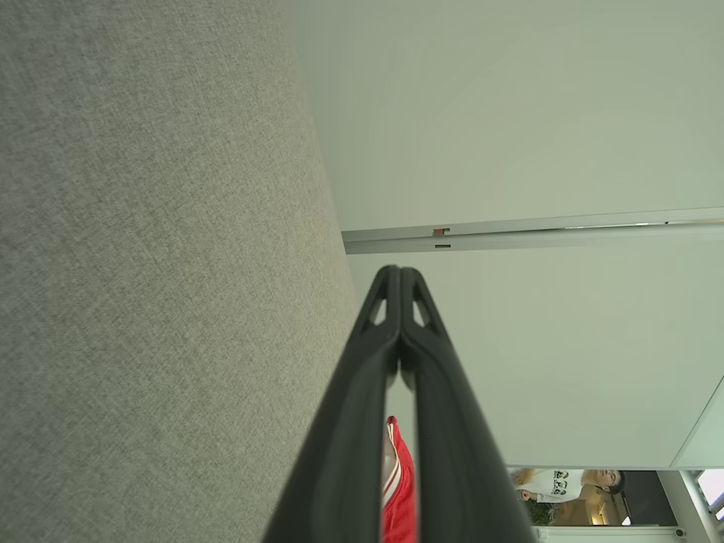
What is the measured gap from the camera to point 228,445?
0.696 ft

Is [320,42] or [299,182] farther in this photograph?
[320,42]

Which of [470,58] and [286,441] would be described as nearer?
[286,441]

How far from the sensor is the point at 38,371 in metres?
0.122

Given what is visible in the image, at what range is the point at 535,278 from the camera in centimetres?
81.5

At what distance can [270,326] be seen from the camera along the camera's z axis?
10.20 inches

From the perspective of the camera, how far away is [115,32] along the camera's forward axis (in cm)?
14.8

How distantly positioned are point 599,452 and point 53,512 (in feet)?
4.712

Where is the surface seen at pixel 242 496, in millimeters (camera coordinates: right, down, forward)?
(-70, 132, 222)

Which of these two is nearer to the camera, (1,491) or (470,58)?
(1,491)

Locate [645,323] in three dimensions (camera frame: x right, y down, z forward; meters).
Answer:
(0.669, 0.125, 0.819)

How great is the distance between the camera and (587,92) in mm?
577

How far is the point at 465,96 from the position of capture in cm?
60.6

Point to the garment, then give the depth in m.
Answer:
(398,490), 0.498 m

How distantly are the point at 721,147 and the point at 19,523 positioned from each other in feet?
3.072

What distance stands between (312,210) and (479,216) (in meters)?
0.492

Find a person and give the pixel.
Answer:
(568, 483)

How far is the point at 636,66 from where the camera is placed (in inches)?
21.44

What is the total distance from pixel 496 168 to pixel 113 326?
2.202 feet
